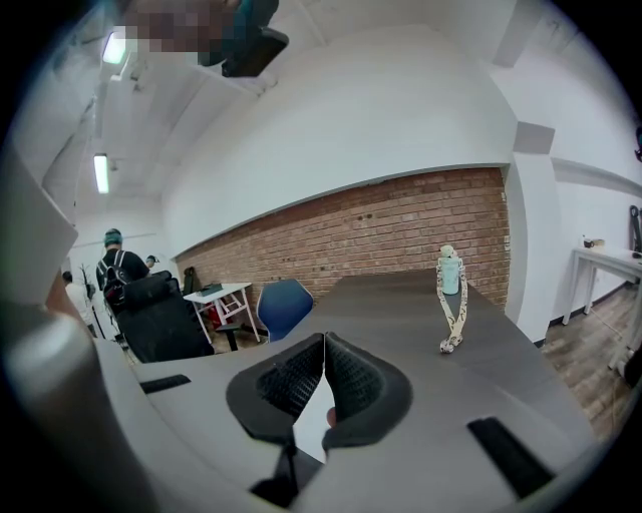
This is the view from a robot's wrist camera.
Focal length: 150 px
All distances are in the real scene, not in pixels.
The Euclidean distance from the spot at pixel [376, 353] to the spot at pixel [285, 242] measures 137 cm.
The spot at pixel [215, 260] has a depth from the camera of 221 cm.
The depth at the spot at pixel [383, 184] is 109 cm.
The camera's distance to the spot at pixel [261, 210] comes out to 143 cm.
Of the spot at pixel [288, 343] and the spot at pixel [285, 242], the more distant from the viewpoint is the spot at pixel [285, 242].
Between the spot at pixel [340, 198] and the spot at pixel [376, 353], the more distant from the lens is the spot at pixel [340, 198].
